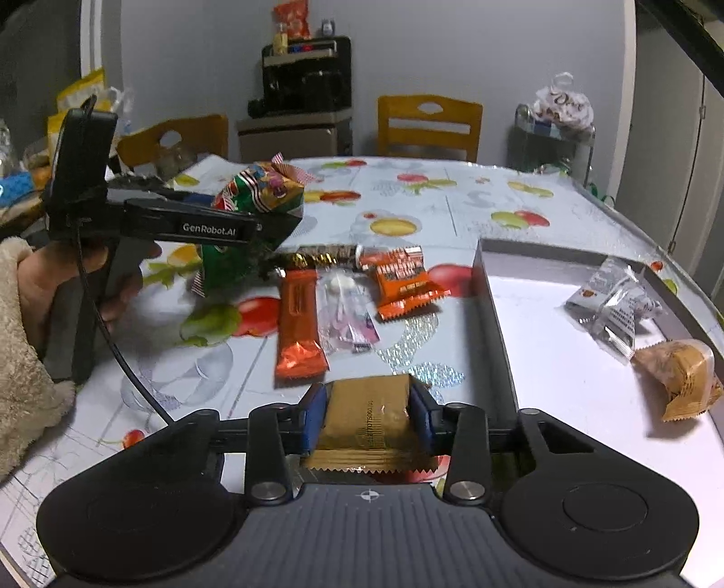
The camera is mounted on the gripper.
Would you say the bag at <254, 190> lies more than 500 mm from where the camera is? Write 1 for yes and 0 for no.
0
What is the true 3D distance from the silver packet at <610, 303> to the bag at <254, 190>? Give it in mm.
Roughly 294 mm.
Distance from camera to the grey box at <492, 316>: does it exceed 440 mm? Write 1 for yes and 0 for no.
0
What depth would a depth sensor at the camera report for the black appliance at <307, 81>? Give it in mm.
Roughly 1140 mm.
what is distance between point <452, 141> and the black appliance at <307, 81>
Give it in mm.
Roughly 649 mm.
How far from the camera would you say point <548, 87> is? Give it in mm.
Roughly 1040 mm.
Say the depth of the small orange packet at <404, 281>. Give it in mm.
Roughly 259 mm.
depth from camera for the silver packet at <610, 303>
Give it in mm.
Roughly 217 mm.
